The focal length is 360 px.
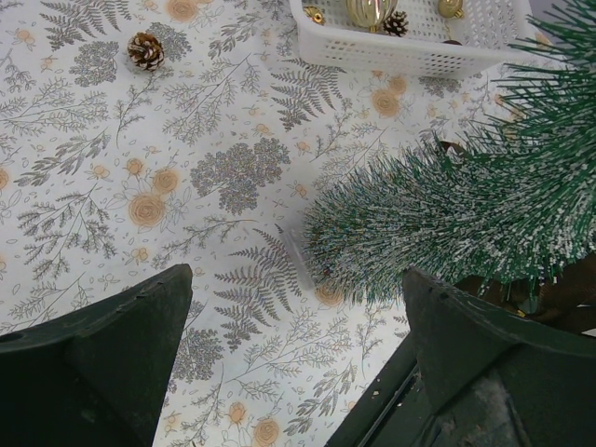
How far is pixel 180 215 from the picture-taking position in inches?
16.86

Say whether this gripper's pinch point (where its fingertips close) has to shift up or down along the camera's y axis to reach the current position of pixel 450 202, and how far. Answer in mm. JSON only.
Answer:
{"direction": "up", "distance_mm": 33}

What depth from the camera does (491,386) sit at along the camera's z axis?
0.263 feet

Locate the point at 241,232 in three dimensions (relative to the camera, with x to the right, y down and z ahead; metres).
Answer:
(-0.070, 0.007, 0.442)

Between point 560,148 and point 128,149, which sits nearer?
point 560,148

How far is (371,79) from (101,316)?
0.538 meters

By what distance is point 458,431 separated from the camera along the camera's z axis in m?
0.096

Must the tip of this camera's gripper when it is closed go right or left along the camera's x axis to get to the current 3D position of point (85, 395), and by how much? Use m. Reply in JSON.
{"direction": "left", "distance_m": 0.044}

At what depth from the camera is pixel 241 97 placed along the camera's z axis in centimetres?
48.4

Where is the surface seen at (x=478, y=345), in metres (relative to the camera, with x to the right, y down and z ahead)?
(0.043, 0.029, 0.086)

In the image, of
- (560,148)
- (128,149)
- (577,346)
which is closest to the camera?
(577,346)

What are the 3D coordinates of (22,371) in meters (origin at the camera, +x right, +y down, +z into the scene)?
(-0.046, 0.024, 0.059)

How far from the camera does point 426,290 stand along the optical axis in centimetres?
12.1

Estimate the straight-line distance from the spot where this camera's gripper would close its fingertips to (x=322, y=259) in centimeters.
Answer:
30.4

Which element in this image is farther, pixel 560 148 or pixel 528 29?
pixel 528 29

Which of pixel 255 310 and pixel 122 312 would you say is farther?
pixel 255 310

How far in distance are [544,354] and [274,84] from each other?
0.496 meters

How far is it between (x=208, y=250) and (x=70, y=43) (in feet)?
1.022

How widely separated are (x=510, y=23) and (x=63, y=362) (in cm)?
65.8

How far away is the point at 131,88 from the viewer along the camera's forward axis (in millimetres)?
450

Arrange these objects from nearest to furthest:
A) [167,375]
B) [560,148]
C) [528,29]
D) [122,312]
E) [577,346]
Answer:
[577,346] < [122,312] < [167,375] < [560,148] < [528,29]

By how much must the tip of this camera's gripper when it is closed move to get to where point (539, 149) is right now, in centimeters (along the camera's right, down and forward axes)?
(10.7, -5.3, 0.8)

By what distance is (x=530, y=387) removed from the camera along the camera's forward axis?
0.219 feet

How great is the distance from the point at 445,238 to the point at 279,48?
0.420 m

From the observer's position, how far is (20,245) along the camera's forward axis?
380 millimetres

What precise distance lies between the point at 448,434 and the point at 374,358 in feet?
1.181

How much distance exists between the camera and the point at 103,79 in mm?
444
